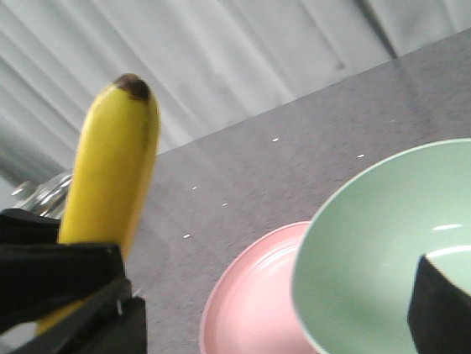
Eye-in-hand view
Question: In a left-right flipped copy of this image, is the gripper to the left or right of the banana?
Answer: left

Question: Relative to the banana, is a leftward gripper move in the camera view a move toward or away from it?
Answer: toward

